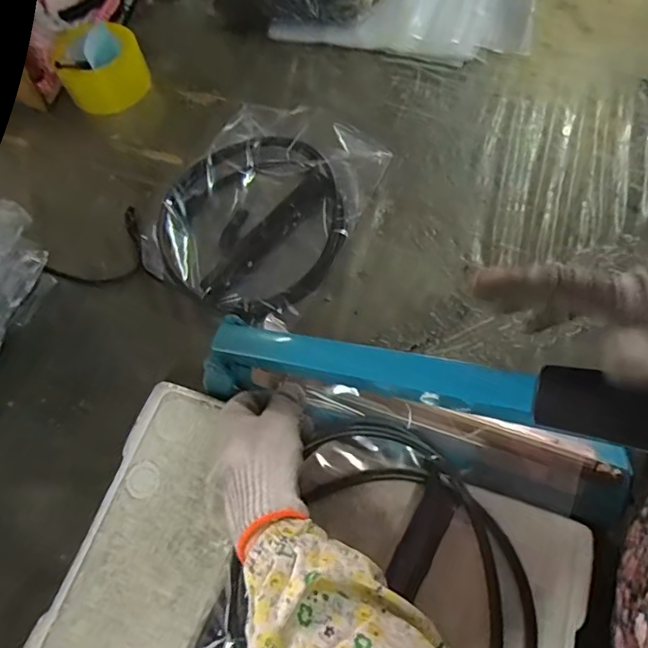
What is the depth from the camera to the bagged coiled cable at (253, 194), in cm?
61.4
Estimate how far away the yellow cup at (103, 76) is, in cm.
71.7
